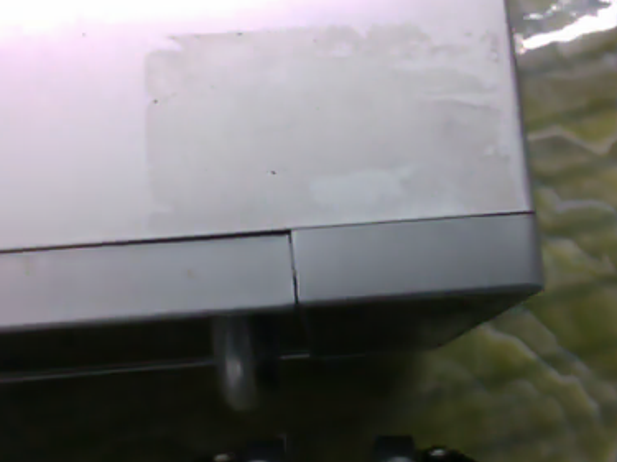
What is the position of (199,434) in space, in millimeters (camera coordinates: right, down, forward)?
(-70, 132, 482)

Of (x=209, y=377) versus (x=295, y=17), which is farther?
(x=209, y=377)

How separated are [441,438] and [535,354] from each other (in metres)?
0.084

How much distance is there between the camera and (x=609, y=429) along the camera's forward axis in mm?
473

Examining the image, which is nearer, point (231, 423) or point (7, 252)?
point (7, 252)

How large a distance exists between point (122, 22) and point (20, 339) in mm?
112

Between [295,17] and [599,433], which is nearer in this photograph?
[295,17]

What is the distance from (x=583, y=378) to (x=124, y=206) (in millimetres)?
356

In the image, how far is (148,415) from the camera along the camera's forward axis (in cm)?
48.7

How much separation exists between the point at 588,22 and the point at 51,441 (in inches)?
18.65

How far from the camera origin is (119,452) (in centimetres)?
48.1

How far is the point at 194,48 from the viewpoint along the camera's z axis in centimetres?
25.1

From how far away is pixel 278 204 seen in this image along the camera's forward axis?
0.780ft

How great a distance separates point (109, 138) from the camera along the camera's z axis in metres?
0.245

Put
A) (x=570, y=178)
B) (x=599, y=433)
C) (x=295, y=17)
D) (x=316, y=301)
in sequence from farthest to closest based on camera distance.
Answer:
(x=570, y=178) > (x=599, y=433) > (x=295, y=17) > (x=316, y=301)

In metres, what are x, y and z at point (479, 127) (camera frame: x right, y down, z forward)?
(0.056, -0.034, 0.242)

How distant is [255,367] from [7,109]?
0.402ft

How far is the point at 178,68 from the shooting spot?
0.249 meters

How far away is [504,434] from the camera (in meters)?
0.474

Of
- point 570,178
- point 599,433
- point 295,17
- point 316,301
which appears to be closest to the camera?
point 316,301

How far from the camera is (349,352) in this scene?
1.516 ft

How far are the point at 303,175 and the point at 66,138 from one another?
7.7cm

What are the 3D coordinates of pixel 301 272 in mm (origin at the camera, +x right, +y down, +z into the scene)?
(-2, 13, 233)
